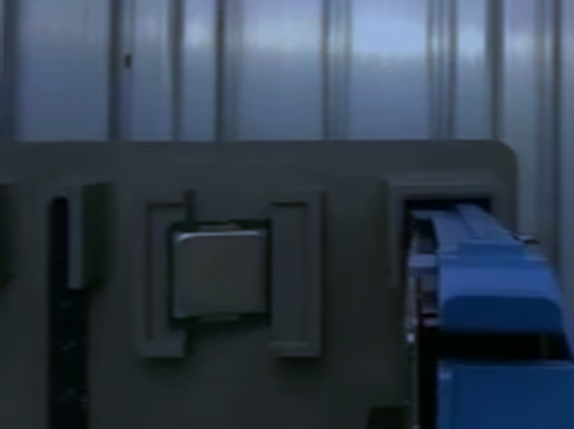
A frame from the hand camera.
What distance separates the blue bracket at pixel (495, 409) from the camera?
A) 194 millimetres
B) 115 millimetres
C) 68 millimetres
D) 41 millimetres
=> B) 115 millimetres
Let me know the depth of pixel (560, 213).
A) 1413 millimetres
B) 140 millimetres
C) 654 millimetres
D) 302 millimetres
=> D) 302 millimetres
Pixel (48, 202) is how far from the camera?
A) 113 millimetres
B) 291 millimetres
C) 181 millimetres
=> B) 291 millimetres
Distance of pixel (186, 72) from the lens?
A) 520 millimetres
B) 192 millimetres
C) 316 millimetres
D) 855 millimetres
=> C) 316 millimetres
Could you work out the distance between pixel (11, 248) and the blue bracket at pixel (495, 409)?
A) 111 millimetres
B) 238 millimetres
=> B) 238 millimetres
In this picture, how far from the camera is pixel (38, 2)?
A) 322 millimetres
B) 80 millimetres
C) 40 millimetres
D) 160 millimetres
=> A) 322 millimetres
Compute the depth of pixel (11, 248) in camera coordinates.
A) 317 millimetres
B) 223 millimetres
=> A) 317 millimetres
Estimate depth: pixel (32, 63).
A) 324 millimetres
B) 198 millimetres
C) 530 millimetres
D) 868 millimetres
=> A) 324 millimetres
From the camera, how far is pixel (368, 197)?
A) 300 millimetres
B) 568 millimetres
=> A) 300 millimetres
